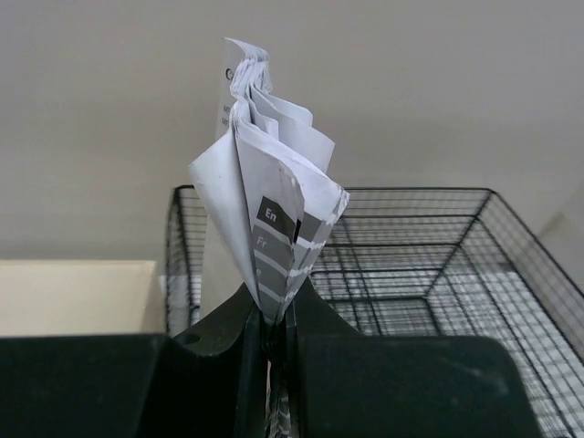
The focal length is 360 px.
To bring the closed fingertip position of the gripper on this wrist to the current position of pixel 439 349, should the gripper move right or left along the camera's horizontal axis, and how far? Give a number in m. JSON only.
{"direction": "right", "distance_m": 0.018}

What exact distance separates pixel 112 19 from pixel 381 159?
0.36 m

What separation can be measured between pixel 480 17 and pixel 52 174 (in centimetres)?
55.3

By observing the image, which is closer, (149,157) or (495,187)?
(149,157)

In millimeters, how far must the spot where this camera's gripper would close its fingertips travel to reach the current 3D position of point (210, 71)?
324

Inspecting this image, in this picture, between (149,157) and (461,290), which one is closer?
(149,157)

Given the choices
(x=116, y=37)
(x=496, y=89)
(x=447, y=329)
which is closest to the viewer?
(x=116, y=37)

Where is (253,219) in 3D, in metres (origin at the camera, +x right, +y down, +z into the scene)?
(-0.011, -0.001, 0.095)

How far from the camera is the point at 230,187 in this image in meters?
0.09

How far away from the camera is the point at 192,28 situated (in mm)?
367

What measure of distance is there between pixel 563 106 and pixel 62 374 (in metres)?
0.61

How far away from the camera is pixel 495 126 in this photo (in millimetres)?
488

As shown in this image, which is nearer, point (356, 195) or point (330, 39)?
point (330, 39)

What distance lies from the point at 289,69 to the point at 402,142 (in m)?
0.19

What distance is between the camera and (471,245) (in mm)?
672

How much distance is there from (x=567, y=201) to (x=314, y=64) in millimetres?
507

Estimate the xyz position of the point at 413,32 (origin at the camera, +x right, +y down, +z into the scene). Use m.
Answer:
(0.131, -0.207, 0.391)

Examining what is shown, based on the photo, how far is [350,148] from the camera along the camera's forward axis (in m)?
0.49

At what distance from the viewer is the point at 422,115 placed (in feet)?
1.53

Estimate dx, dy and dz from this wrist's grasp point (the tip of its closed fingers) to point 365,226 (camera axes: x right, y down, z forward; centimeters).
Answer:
(12.3, -1.1, 44.6)

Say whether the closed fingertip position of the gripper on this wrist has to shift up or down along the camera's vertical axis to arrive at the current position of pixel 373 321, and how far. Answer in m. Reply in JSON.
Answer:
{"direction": "down", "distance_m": 0.142}

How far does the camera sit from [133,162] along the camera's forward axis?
1.549 ft

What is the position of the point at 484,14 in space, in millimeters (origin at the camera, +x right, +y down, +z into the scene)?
(206, -224, 385)

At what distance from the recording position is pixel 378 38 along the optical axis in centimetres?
39.3

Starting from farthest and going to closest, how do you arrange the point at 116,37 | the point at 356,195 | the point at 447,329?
the point at 447,329 → the point at 356,195 → the point at 116,37

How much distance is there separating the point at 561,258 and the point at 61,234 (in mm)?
831

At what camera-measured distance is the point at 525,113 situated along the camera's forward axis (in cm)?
47.7
